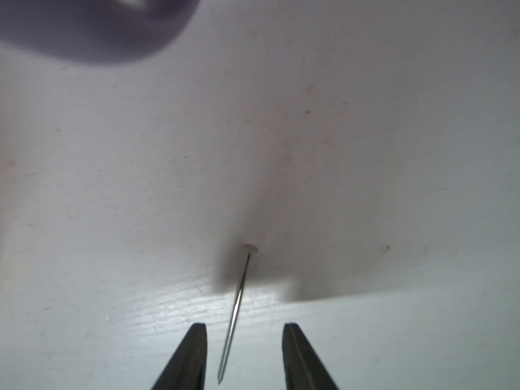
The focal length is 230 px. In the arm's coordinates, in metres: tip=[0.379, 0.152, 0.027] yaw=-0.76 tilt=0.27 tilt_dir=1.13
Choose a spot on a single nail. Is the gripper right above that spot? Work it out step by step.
Single nail: at (238, 304)
Where the gripper would land: (247, 307)
Gap right in the image ≈ -0.004 m
Gap up in the image ≈ 0.002 m
Image right, in the arm's axes = (cos(yaw), sin(yaw)) = (cos(-0.76), sin(-0.76)) = (0.725, -0.689)
Image up, in the arm's axes = (-sin(yaw), cos(yaw)) = (0.689, 0.725)
Move = gap right × image right + gap up × image up = -0.004 × (0.725, -0.689) + 0.002 × (0.689, 0.725) = (-0.002, 0.004) m
Goal = tip + move = (0.379, 0.152) + (-0.002, 0.004) = (0.377, 0.156) m
Length of the move = √((-0.002)² + 0.004²) = 0.004 m
Lined up (within 0.02 m)? 0.004 < 0.02, so yes
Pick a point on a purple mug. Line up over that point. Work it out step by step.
Purple mug: at (73, 29)
Where the gripper would land: (247, 307)
Gap right in the image ≈ -0.067 m
Gap up in the image ≈ 0.111 m
Image right, in the arm's axes = (cos(yaw), sin(yaw)) = (cos(-0.76), sin(-0.76)) = (0.725, -0.689)
Image up, in the arm's axes = (-sin(yaw), cos(yaw)) = (0.689, 0.725)
Move = gap right × image right + gap up × image up = -0.067 × (0.725, -0.689) + 0.111 × (0.689, 0.725) = (0.028, 0.127) m
Goal = tip + move = (0.379, 0.152) + (0.028, 0.127) = (0.407, 0.279) m
Length of the move = √(0.028² + 0.127²) = 0.130 m
Lined up before the move (within 0.02 m)? 0.130 ≥ 0.02, so no
